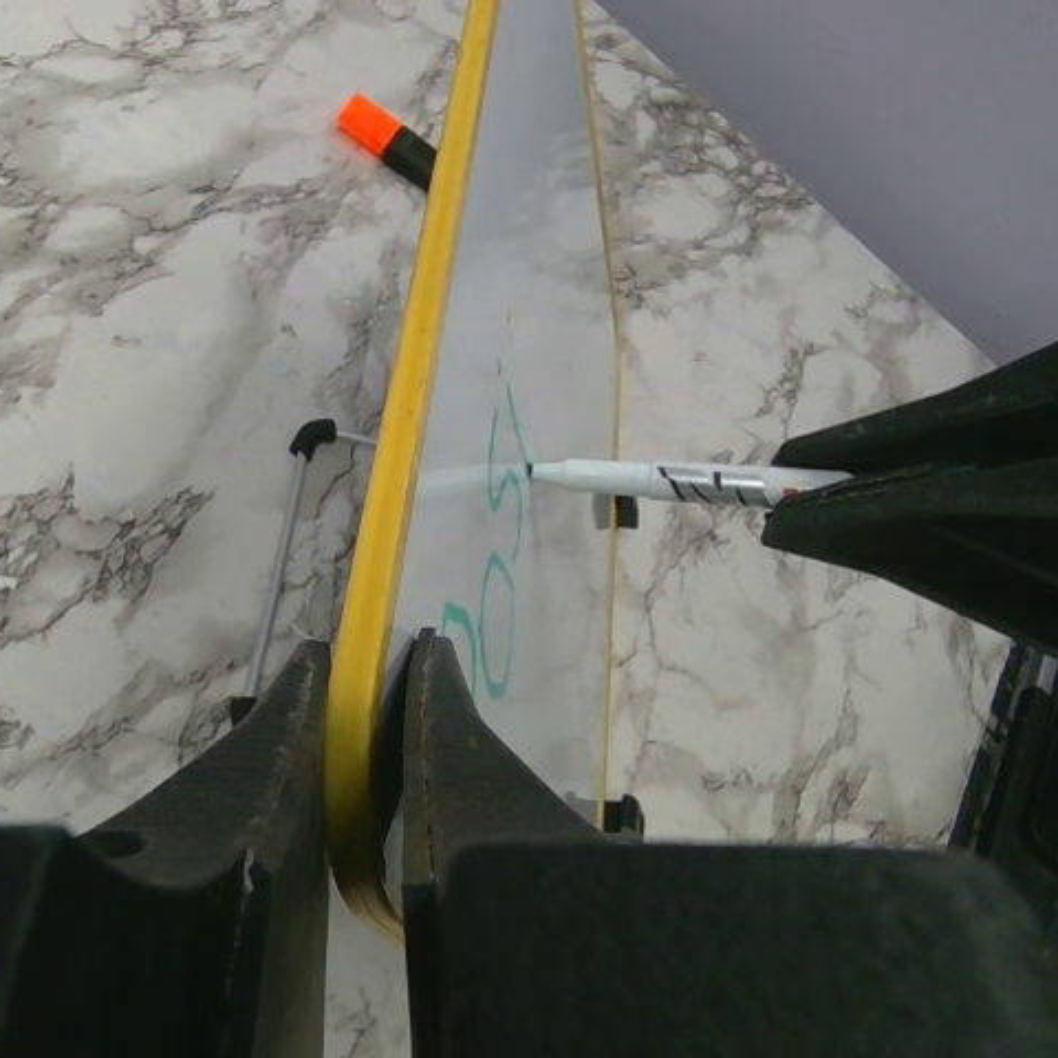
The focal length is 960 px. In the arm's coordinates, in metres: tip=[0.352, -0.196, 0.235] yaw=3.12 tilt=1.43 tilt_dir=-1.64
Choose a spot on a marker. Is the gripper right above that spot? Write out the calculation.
Marker: at (657, 477)
Going straight down, the gripper lands at: (372, 661)
Offset right in the picture ≈ 0.081 m
Offset up in the picture ≈ 0.074 m
Picture right, in the arm's axes = (cos(yaw), sin(yaw)) = (cos(3.12), sin(3.12)) = (-1.000, 0.022)
Picture up, in the arm's axes = (-sin(yaw), cos(yaw)) = (-0.022, -1.000)
Move = offset right × picture right + offset up × picture up = 0.081 × (-1.000, 0.022) + 0.074 × (-0.022, -1.000) = (-0.083, -0.072) m
New position = tip + move = (0.352, -0.196) + (-0.083, -0.072) = (0.269, -0.268) m
Distance to move = √((-0.083)² + (-0.072)²) = 0.110 m
Lined up (within 0.02 m)? 0.110 ≥ 0.02, so no
